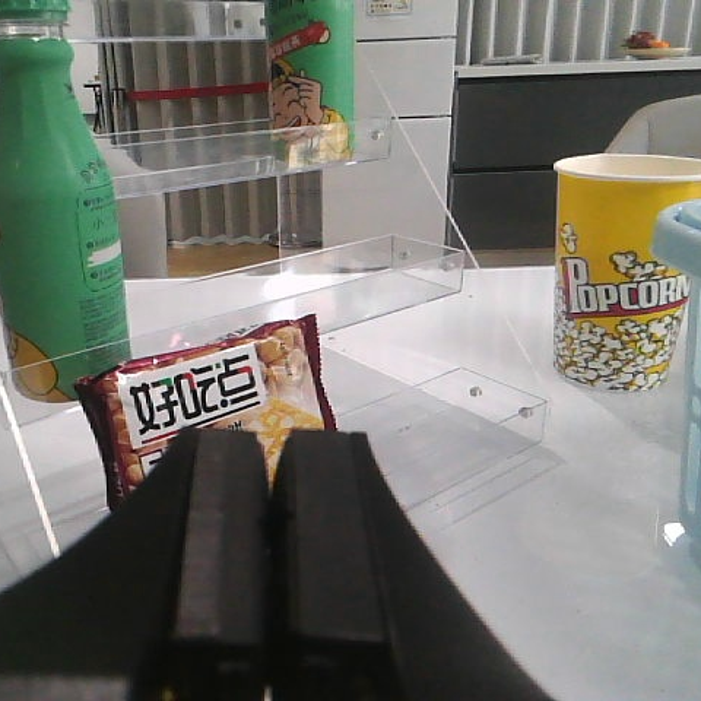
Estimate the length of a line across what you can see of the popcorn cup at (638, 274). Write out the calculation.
Physical span ~ 19.4 cm
Edges: (638, 389), (640, 155)
Apparent span = sqrt((640 - 638)**2 + (389 - 155)**2) = 234 px
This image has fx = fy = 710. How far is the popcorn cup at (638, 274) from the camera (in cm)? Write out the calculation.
Depth = focal length * physical span / apparent span = 710 * 19.4 / 234 = 58.9 cm
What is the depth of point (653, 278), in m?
0.540
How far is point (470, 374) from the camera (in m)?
0.626
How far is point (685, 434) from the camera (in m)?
0.387
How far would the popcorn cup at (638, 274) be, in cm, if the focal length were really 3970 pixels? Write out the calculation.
Depth = focal length * physical span / apparent span = 3970 * 19.4 / 234 = 329.1 cm
